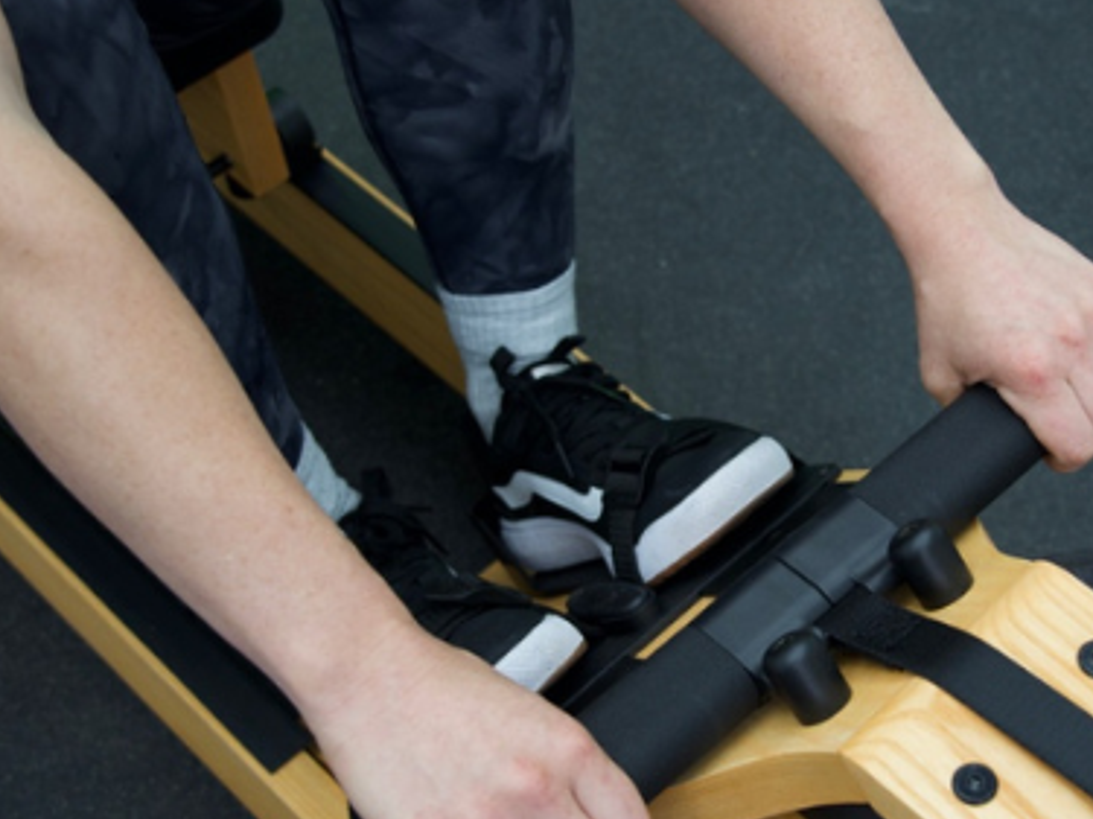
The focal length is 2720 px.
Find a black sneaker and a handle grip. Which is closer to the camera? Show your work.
Black sneaker: at (613, 470), depth ≈ 144.6 cm
Handle grip: at (770, 610), depth ≈ 118.5 cm
Comparison: 118.5 < 144.6
Answer: handle grip
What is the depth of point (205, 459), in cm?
113.2
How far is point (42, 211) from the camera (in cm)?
111.2
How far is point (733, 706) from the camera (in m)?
1.166
